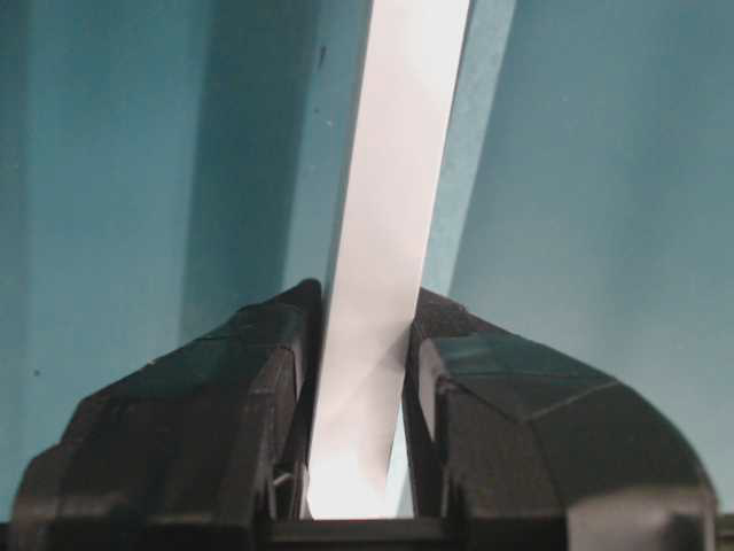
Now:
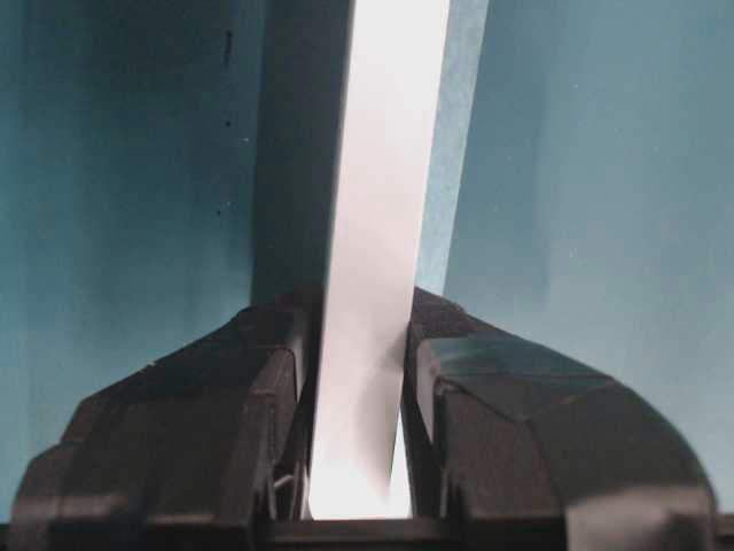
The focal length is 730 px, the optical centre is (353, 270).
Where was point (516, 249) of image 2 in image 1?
[521, 198]
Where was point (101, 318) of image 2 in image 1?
[225, 222]
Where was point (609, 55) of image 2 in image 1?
[600, 66]
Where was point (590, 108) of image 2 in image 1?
[582, 102]
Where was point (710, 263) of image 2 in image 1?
[657, 219]
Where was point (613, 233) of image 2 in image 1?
[590, 192]
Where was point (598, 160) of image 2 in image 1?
[585, 139]
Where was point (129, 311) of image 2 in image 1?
[245, 219]
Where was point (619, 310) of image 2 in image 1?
[590, 247]
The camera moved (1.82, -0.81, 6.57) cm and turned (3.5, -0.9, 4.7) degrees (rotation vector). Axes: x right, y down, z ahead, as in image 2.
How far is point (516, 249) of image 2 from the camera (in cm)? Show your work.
Match in image 1: (521, 198)
Lens distortion: small
Without the rotation = (521, 198) rotated by (-3.5, 0.9, -4.7) degrees = (528, 229)
Shift in y = 229 - 249 = -20 px
Pixels from centre = 229 - 270 = -41 px
Depth = (focal length * move down - pixels from centre * move ahead) / shift = (730 * (-0.81) - (-41) * 6.57) / (-20) = (-591.3 - (-269.37)) / (-20) = -321.93 / (-20) = 16.1 cm
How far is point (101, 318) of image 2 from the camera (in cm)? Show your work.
Match in image 1: (225, 222)
Lens distortion: small
Without the rotation = (225, 222) rotated by (-3.5, 0.9, -4.7) degrees = (235, 277)
Shift in x = 235 - 101 = 134 px
Pixels from centre = 235 - 353 = -118 px
Depth = (focal length * move right - pixels from centre * move ahead) / shift = (730 * 1.82 - (-118) * 6.57) / 134 = (1328.6 - (-775.26)) / 134 = 2103.86 / 134 = 15.7 cm
